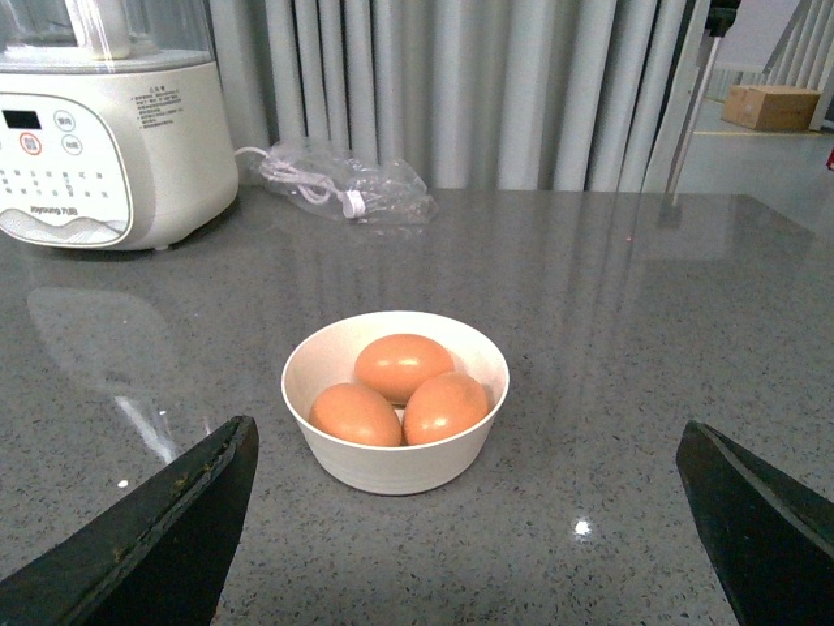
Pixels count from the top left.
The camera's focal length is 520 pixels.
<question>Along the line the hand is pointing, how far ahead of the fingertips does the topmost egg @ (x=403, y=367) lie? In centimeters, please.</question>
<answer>16.2</answer>
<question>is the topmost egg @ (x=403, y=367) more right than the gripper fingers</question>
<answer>No</answer>
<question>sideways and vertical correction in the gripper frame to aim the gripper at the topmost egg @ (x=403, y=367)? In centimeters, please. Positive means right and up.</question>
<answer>[-1.7, -9.8]</answer>
